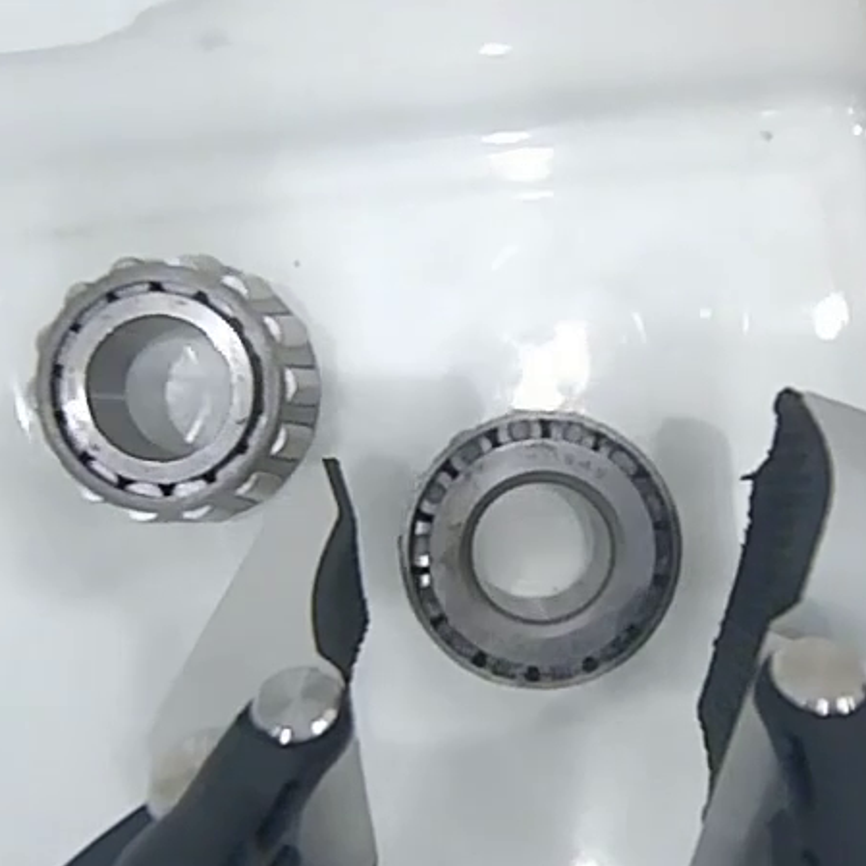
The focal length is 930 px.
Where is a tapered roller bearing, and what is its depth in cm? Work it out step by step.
Position in the image: (537, 546)
Edge pixels: (503, 682), (583, 416)
Span in the image = √((583 − 503)² + (682 − 416)²) = 278 px
True span ≈ 3.8 cm
Depth = focal length × true span / span in the image = 930 × 3.8 / 278 = 12.7 cm
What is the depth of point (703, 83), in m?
0.134
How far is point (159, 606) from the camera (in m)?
0.138
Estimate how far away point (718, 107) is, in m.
0.136
